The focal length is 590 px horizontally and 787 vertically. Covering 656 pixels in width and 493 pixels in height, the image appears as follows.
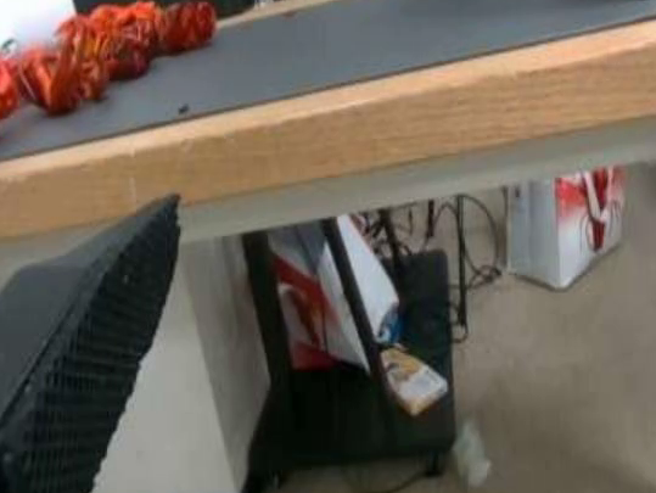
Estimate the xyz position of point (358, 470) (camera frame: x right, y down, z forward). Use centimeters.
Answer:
(6.6, 34.9, 126.5)

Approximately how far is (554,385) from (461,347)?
0.26m

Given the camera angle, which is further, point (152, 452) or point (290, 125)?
point (152, 452)

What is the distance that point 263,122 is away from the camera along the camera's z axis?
0.24m

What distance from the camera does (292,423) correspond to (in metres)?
1.32

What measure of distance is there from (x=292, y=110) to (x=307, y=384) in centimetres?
119.6

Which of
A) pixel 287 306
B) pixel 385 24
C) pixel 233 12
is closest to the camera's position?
pixel 385 24

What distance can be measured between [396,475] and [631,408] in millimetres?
494

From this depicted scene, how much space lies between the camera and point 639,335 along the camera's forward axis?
134.7 cm

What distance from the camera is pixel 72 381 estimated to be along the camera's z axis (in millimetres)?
90

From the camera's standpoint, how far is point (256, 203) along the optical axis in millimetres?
260

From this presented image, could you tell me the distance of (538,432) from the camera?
3.964 ft

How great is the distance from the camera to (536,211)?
1573 mm

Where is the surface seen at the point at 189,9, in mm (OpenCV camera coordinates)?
(-118, -153, 505)

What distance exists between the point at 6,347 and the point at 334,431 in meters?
1.22

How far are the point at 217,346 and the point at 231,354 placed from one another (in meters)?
0.06

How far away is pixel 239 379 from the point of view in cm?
127.5

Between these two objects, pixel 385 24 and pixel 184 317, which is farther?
pixel 184 317

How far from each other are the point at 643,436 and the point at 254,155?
3.726 feet

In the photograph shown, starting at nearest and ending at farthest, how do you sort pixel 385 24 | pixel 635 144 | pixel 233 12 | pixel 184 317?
pixel 635 144
pixel 385 24
pixel 233 12
pixel 184 317

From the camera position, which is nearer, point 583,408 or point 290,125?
point 290,125

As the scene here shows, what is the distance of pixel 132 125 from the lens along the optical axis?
0.29 m

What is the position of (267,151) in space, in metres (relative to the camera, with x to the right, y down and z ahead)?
(-0.025, -0.030, 0.244)
